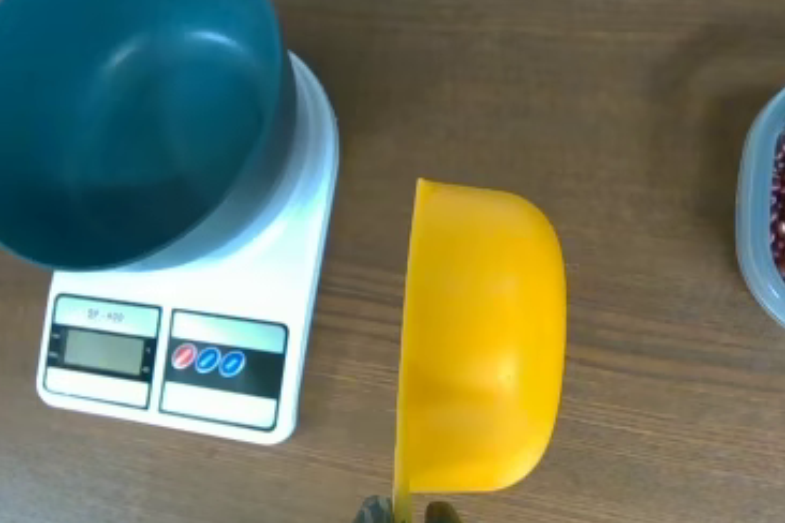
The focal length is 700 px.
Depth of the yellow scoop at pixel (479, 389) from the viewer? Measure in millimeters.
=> The yellow scoop at pixel (479, 389) sits about 100 mm away.
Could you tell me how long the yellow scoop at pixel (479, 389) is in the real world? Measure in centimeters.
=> I'd guess 5 cm.
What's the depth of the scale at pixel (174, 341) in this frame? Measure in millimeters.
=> 372 mm from the camera.
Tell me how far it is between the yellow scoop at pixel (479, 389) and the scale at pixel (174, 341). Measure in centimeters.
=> 31 cm
